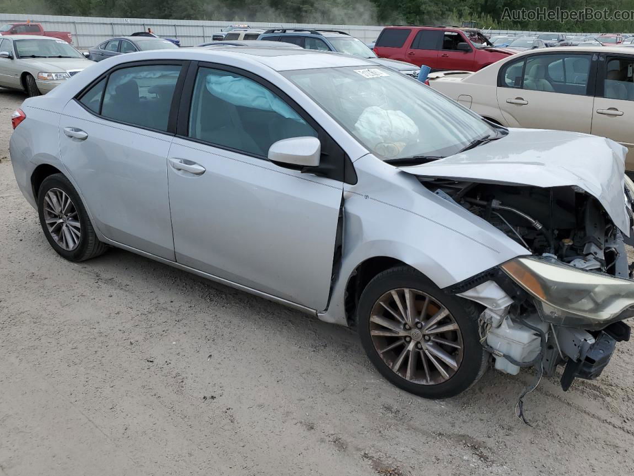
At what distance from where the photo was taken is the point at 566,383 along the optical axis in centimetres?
280

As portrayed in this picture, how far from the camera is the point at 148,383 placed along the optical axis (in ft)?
10.8

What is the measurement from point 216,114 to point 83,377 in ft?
5.64

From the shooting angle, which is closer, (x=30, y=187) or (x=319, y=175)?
(x=319, y=175)

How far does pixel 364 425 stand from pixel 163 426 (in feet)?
3.22

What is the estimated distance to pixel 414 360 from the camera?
3126 millimetres

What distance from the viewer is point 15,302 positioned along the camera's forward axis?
13.9ft

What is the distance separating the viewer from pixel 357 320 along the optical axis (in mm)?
3286

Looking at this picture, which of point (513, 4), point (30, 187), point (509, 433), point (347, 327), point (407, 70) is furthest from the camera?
point (513, 4)

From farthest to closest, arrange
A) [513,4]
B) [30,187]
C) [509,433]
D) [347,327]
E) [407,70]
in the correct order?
1. [513,4]
2. [407,70]
3. [30,187]
4. [347,327]
5. [509,433]

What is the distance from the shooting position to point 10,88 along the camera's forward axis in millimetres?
14325

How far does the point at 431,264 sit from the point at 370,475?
0.99 m

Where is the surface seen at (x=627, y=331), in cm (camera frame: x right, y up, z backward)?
(146, -44, -278)

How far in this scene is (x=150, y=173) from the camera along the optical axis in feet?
12.8

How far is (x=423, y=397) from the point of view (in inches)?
123

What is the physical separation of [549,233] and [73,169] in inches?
131

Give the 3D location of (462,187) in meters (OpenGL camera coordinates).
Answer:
(0.75, 0.26, -3.05)

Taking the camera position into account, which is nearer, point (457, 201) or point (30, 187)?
point (457, 201)

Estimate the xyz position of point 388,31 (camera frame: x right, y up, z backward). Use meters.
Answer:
(2.10, 6.03, -17.38)

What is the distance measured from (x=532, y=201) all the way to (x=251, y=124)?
1.67 meters

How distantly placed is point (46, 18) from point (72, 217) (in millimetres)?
34586

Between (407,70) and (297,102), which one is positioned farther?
(407,70)

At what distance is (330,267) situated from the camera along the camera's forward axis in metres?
3.22
